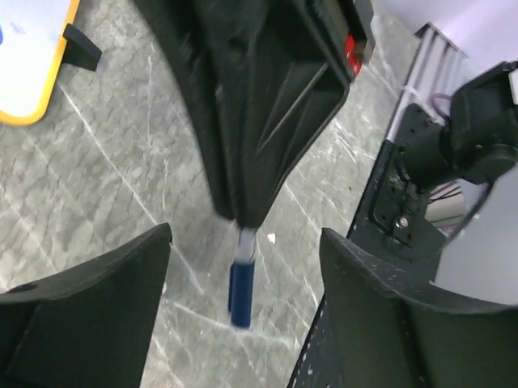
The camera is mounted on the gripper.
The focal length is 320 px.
Operator: I need the approach-axis distance from the fingertips to the small white whiteboard at x=33, y=44. Measure in centimeters.
Robot: approximately 14.8 cm
